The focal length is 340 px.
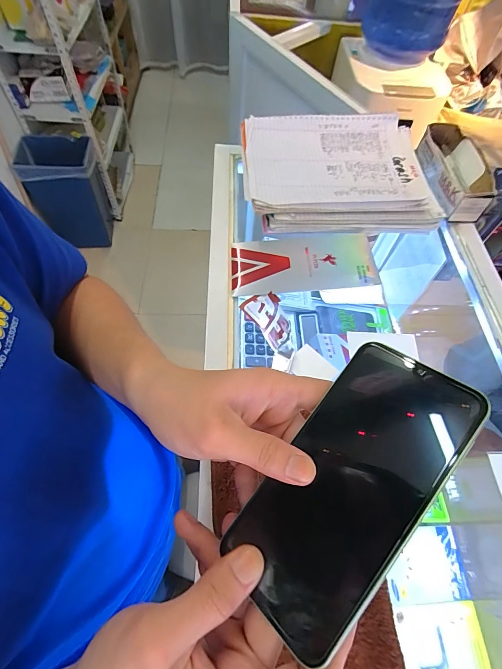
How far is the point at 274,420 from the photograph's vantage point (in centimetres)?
21.2

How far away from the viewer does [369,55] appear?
1.136 meters

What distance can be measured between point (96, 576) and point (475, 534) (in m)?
0.556

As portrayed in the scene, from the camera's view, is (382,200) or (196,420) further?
(382,200)

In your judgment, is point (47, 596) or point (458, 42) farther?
point (458, 42)

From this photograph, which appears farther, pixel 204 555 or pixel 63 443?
pixel 63 443

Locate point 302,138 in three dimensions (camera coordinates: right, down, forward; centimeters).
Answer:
(8.3, -31.5, 54.5)

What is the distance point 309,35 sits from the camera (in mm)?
1188

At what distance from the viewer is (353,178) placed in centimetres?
50.9

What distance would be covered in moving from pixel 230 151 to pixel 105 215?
1.709 m

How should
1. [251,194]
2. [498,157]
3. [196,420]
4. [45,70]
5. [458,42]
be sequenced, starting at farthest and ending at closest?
[45,70]
[498,157]
[458,42]
[251,194]
[196,420]

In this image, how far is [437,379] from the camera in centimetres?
18.6

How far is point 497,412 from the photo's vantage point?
2.141 feet

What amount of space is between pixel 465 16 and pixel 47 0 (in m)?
1.497

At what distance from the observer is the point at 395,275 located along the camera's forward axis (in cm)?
85.0

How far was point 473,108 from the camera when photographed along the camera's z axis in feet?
4.077

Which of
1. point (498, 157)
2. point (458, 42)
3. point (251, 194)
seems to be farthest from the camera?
point (498, 157)

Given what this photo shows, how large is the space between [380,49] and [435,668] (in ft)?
5.152

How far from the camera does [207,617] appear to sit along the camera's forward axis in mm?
157

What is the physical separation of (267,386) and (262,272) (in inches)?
10.43

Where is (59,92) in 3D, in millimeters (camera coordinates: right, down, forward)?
(-890, -1126, 1595)

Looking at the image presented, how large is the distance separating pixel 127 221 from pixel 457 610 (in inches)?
88.98

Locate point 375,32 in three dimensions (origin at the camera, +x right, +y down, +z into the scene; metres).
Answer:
(0.440, -1.067, 1.201)
